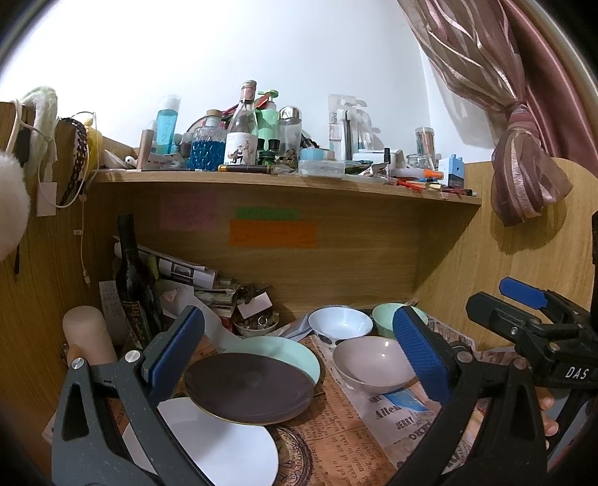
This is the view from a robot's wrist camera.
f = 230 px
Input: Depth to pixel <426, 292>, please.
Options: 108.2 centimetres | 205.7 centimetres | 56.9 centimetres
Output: 56.9 centimetres
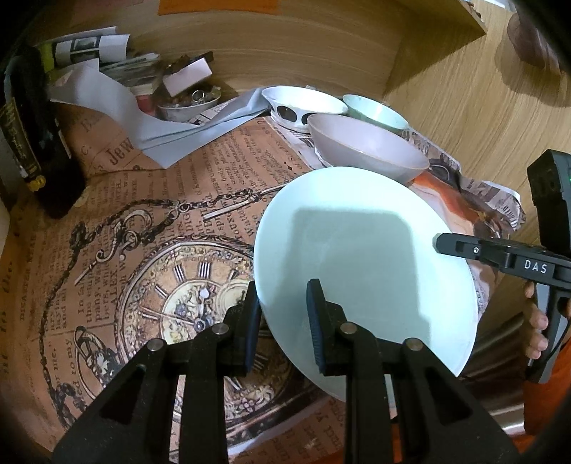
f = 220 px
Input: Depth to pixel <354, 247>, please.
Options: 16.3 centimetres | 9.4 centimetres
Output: 16.3 centimetres
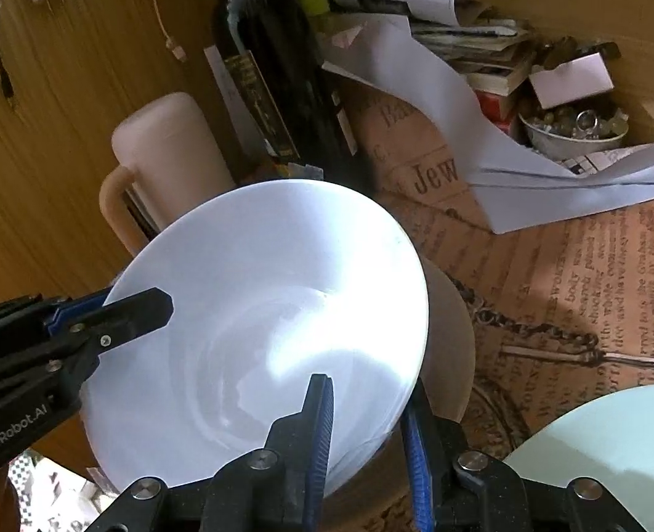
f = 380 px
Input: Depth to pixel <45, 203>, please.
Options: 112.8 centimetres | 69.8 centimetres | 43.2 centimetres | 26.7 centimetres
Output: 26.7 centimetres
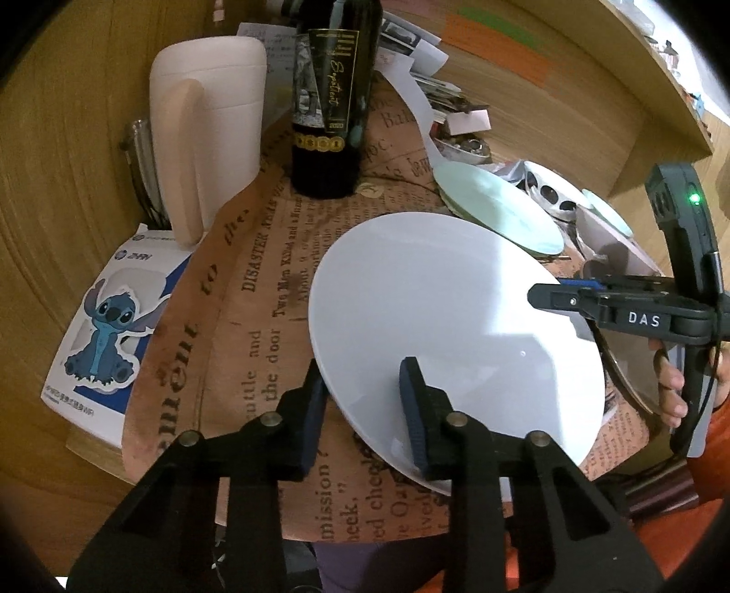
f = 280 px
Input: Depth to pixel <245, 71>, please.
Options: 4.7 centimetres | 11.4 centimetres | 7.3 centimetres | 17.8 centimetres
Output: 11.4 centimetres
